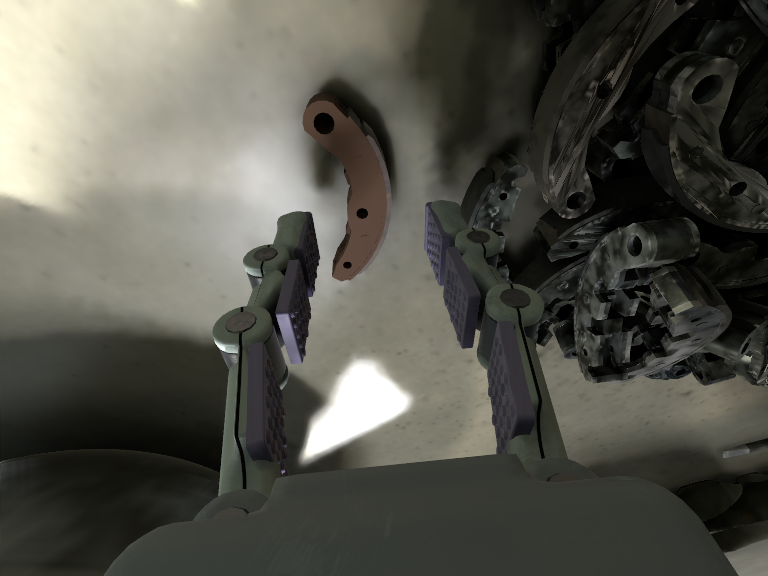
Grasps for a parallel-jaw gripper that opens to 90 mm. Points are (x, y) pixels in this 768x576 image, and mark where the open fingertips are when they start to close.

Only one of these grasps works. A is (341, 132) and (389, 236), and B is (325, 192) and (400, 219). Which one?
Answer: B

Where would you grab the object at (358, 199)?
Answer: [[321, 196], [413, 186]]

